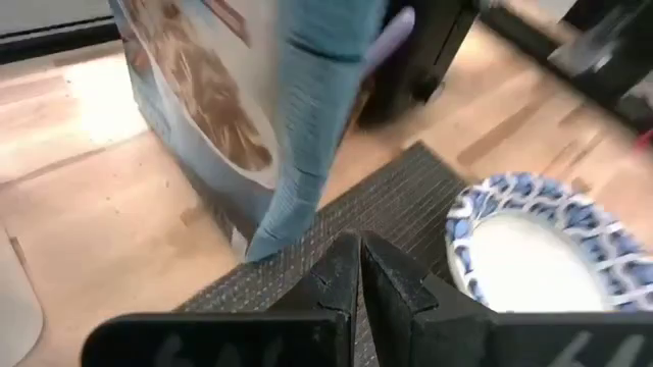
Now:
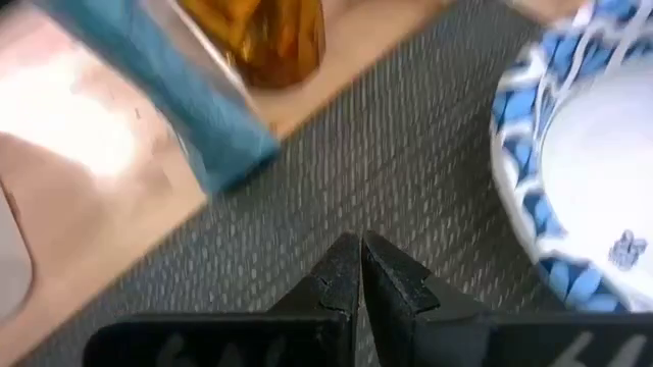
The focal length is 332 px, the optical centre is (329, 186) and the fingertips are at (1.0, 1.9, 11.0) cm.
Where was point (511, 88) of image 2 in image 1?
[457, 218]
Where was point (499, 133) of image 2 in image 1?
[453, 242]
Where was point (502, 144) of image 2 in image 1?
[454, 249]
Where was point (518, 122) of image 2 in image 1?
[462, 238]
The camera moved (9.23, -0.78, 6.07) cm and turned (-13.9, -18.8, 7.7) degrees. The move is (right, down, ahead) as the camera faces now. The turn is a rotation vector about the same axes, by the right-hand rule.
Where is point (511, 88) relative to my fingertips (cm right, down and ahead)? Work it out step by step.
Same point in image 1: (457, 218)
Lens distortion: small
With the camera's turn undone = (457, 218) rotated by (13.9, 18.8, -7.7) degrees = (608, 104)
Disparity in x = 608 - 511 = 97 px
Pixels from centre = 608 - 329 = 279 px
Depth = (focal length * move right - pixels from centre * move ahead) / disparity = (332 * 9.23 - 279 * 6.07) / 97 = (3064.36 - 1693.53) / 97 = 1370.83 / 97 = 14.1 cm
Right of the camera = (x - centre x) * depth / focal length = (511 - 329) * 14.1 / 332 = 7.7 cm
Down from the camera = (y - centre y) * depth / focal length = (88 - 186) * 14.1 / 332 = -4.2 cm
From the fingertips = (right, down, depth) - fingertips = (7.7, -4.2, 14.1) - (1.0, 1.9, 11.0) = (6.7, -6.1, 3.1) cm
Would the fingertips close on that exact spot? no
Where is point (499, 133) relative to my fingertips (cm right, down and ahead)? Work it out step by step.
Same point in image 1: (453, 242)
Lens distortion: small
With the camera's turn undone = (453, 242) rotated by (13.9, 18.8, -7.7) degrees = (602, 134)
Disparity in x = 602 - 499 = 103 px
Pixels from centre = 602 - 329 = 273 px
Depth = (focal length * move right - pixels from centre * move ahead) / disparity = (332 * 9.23 - 273 * 6.07) / 103 = (3064.36 - 1657.11) / 103 = 1407.25 / 103 = 13.7 cm
Right of the camera = (x - centre x) * depth / focal length = (499 - 329) * 13.7 / 332 = 7.0 cm
Down from the camera = (y - centre y) * depth / focal length = (133 - 186) * 13.7 / 332 = -2.2 cm
From the fingertips = (right, down, depth) - fingertips = (7.0, -2.2, 13.7) - (1.0, 1.9, 11.0) = (6.0, -4.1, 2.7) cm
Would the fingertips close on that exact spot? no
